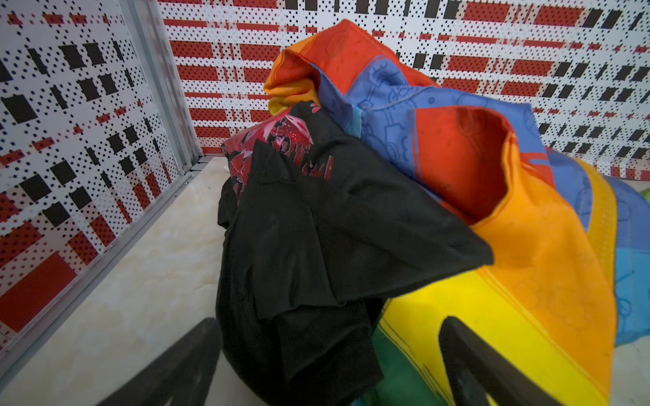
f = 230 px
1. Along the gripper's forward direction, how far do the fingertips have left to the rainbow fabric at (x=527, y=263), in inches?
About 1.0 in, forward only.
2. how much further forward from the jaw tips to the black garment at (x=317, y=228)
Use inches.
2.8 in in the pointing direction.
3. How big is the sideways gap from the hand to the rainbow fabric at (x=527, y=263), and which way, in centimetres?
It comes to 10.0 cm right.
